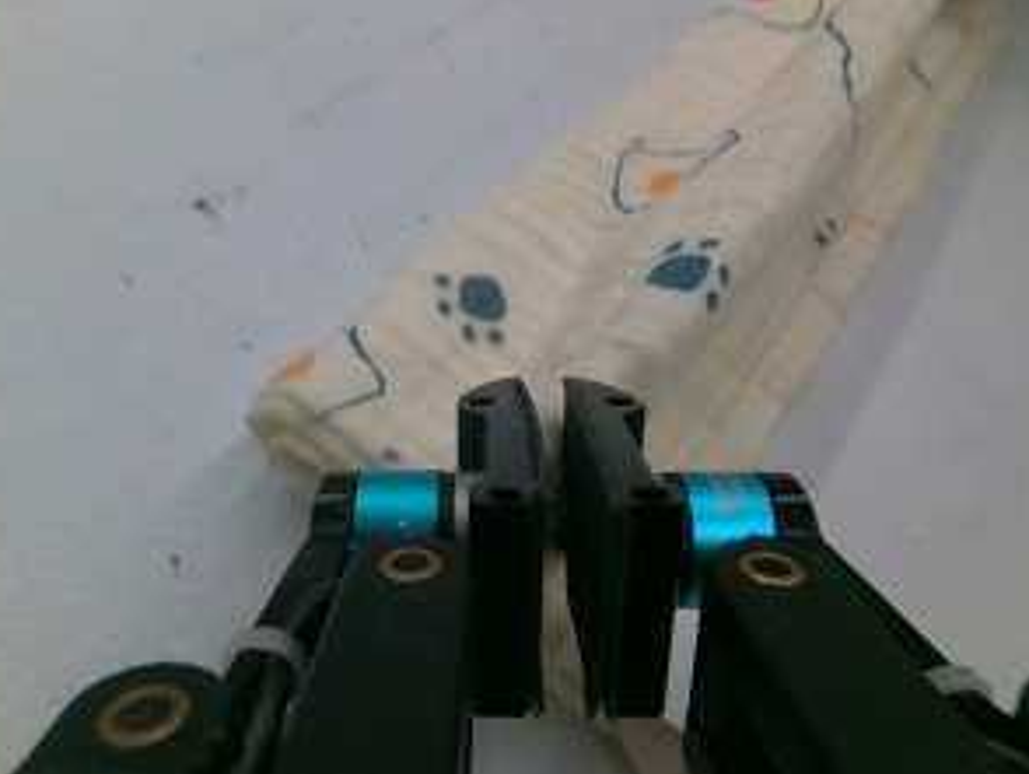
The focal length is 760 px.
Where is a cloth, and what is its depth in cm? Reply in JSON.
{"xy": [652, 271], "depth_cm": 14.2}
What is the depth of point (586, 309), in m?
0.134
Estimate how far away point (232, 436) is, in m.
0.146
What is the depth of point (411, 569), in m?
0.071
